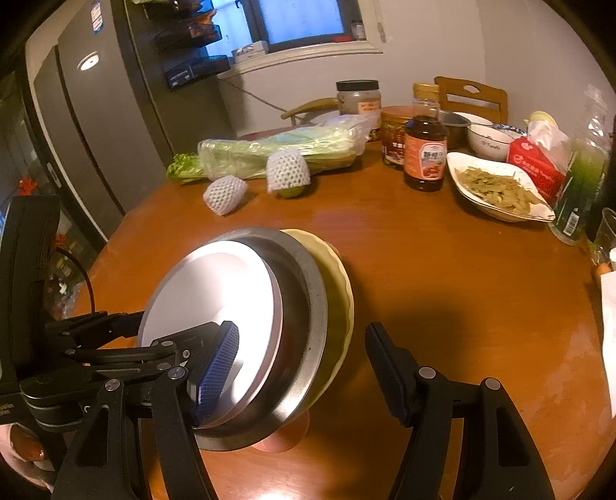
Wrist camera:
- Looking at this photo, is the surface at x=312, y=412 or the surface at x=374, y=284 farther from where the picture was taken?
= surface at x=374, y=284
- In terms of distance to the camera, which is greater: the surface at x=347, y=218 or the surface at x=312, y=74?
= surface at x=312, y=74
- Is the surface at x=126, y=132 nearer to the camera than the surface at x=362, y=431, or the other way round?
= surface at x=362, y=431
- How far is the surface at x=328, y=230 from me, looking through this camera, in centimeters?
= 27.2
